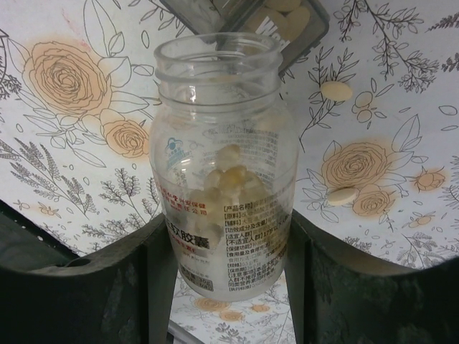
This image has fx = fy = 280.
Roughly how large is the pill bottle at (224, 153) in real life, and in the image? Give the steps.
Real span ≈ 9.5 cm
Edges: (224, 33), (224, 300)
Span in the image = 300 − 33 = 267 px
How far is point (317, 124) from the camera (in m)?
0.160
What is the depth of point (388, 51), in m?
0.133
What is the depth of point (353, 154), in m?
0.174
